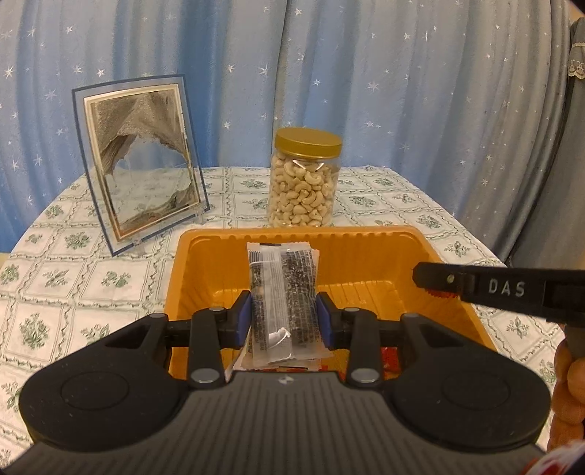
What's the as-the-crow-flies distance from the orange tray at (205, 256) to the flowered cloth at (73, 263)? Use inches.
roughly 8.2 inches
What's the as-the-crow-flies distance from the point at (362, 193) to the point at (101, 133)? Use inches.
roughly 18.7 inches
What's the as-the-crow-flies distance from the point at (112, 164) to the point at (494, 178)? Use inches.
roughly 51.5 inches
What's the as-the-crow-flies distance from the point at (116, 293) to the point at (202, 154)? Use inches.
roughly 17.1 inches
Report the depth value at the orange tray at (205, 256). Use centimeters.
26.9 centimeters.
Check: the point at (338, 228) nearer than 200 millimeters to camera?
No.
